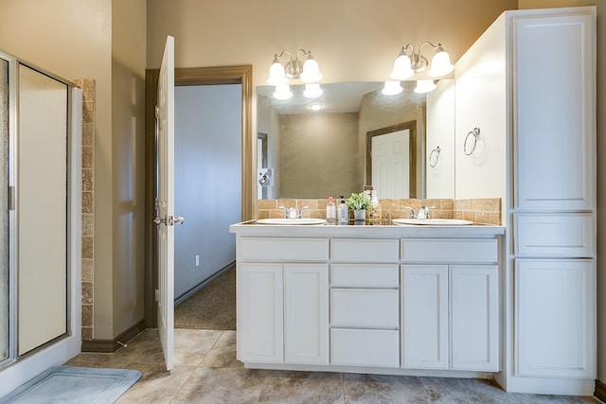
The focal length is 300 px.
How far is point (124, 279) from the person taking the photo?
2.07 m

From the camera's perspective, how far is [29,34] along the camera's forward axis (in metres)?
1.97

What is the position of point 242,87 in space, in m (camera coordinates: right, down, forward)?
(-0.44, -0.85, 2.24)

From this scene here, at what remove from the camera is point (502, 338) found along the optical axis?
1547 mm

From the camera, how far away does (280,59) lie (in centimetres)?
221

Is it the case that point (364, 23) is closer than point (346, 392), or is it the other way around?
point (346, 392)

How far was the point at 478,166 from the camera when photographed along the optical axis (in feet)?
5.89

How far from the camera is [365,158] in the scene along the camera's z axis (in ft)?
7.23

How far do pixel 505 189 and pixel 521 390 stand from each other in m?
1.02

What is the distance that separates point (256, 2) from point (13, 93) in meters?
1.61

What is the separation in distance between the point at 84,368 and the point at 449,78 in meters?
2.93

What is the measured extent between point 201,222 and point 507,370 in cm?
290

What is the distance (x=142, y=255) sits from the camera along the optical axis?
2256 mm

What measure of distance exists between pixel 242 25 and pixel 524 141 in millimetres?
1986

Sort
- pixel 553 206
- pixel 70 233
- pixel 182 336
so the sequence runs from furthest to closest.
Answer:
pixel 182 336
pixel 70 233
pixel 553 206

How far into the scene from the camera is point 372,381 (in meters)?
1.64

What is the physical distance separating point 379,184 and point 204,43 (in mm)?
1662

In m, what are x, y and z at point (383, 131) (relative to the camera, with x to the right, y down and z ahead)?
(0.58, -0.51, 2.19)

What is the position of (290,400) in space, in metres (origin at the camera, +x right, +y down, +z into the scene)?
(-0.06, 0.97, 1.48)

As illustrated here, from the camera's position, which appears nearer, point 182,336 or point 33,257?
point 33,257

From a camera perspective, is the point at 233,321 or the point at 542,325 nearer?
the point at 542,325

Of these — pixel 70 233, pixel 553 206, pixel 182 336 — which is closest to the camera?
pixel 553 206

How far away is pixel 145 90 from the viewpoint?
7.47ft
